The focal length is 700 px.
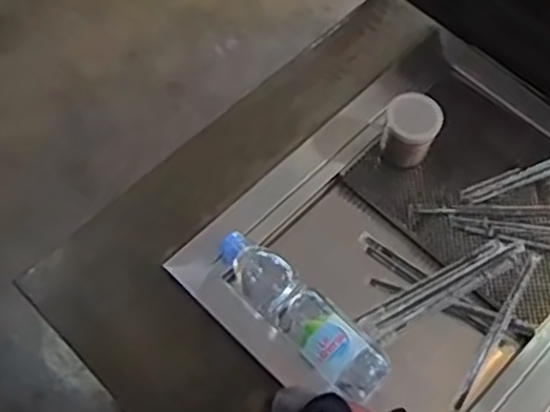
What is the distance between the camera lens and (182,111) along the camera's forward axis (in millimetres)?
2168

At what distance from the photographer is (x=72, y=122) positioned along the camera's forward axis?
7.179 feet

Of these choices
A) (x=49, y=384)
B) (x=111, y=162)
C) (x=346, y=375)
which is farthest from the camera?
(x=111, y=162)

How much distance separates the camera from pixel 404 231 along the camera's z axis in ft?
2.98

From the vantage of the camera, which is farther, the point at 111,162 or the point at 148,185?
the point at 111,162

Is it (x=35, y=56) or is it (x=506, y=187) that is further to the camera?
(x=35, y=56)

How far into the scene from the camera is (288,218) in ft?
2.98

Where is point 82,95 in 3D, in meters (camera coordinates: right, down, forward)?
(-0.615, -0.354, 2.229)

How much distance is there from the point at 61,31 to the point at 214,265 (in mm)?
1716

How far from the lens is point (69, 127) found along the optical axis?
2.19 metres

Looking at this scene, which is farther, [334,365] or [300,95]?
[300,95]

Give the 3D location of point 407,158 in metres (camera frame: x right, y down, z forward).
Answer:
(0.172, -0.062, 0.913)

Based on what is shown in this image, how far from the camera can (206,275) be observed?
0.87 m

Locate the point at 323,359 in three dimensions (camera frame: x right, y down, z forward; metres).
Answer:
(0.054, 0.171, 0.784)

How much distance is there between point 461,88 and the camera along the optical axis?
1003mm

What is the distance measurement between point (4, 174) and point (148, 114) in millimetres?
482

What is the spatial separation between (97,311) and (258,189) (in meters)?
0.25

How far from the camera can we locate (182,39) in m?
2.26

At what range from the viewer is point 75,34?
232.7 centimetres

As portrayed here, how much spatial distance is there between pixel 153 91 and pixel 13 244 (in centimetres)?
62.6

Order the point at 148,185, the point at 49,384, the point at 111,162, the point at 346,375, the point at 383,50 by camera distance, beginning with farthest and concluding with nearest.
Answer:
the point at 111,162 → the point at 49,384 → the point at 383,50 → the point at 148,185 → the point at 346,375

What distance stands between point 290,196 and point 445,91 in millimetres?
277

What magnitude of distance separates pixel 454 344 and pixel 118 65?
168.0 cm
